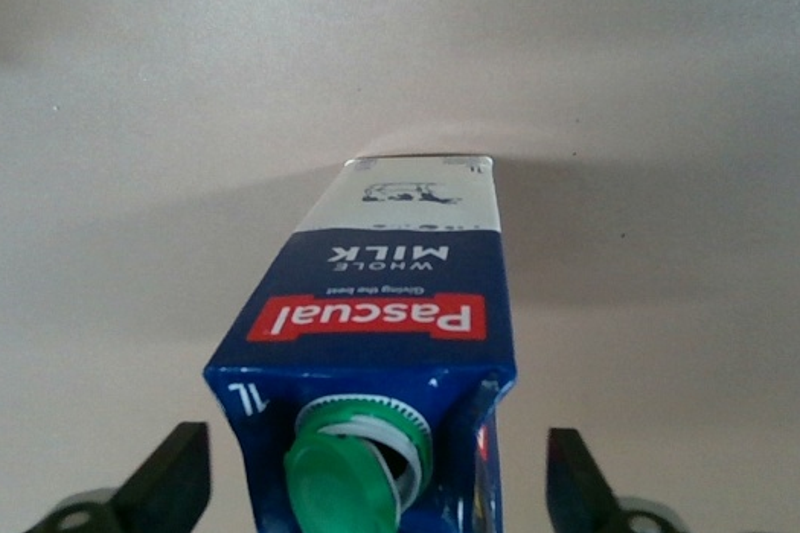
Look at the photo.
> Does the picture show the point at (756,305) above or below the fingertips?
Above.
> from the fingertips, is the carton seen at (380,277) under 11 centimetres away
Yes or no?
Yes.
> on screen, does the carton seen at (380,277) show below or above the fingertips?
Above.
